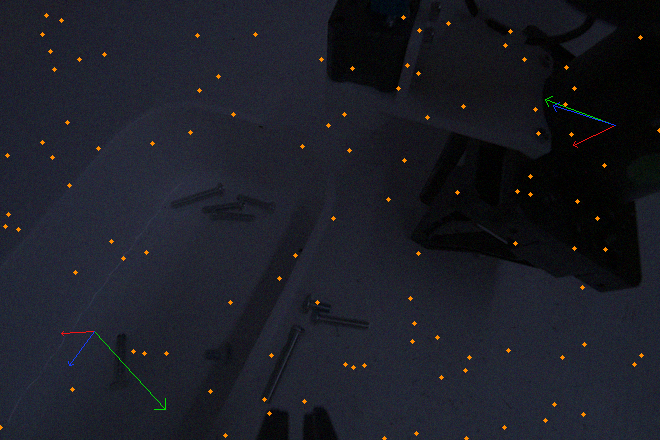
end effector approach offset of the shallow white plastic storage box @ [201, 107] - 191mm
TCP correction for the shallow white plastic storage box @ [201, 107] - 65mm left, then 38mm up
